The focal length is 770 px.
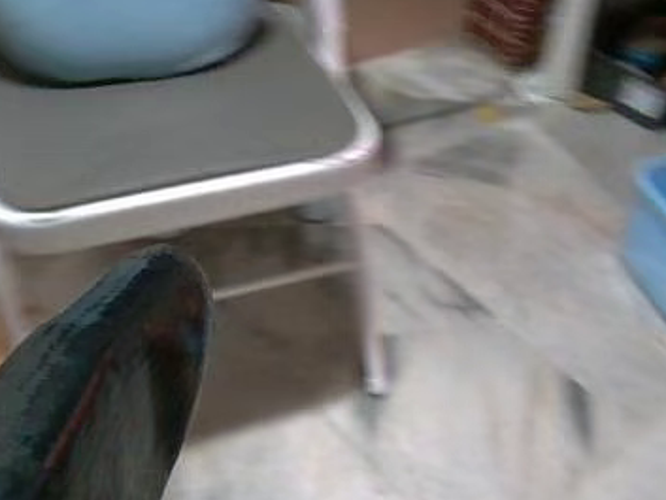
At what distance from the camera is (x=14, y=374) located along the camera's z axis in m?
0.069

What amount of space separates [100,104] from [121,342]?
77.2cm

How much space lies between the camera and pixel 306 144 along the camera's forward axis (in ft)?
2.503

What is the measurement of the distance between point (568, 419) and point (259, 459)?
1.363 ft

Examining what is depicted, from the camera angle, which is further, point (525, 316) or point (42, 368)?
point (525, 316)

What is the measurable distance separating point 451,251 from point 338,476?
0.432 meters

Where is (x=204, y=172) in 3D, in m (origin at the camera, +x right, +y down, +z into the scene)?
(-0.121, -0.073, 0.727)

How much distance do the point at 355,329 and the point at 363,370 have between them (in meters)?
0.072

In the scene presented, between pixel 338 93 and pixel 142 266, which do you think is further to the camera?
pixel 338 93

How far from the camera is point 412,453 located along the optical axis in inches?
37.98

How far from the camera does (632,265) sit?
1184 mm

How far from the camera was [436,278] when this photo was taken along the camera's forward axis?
117.5 cm

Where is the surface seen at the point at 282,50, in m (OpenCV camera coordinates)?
(-0.058, -0.228, 0.871)

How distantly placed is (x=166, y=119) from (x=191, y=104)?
0.034m

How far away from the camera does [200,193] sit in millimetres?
704

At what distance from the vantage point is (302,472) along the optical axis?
3.092 feet

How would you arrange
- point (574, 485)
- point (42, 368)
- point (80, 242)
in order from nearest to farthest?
1. point (42, 368)
2. point (80, 242)
3. point (574, 485)

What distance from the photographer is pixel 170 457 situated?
0.303 feet

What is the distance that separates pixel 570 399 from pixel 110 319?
40.66 inches

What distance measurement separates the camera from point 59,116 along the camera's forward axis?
784 millimetres

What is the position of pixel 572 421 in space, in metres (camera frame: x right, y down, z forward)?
(0.324, 0.233, 1.005)

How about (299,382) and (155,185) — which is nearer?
(155,185)

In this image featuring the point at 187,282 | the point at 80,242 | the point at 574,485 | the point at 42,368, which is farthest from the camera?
the point at 574,485
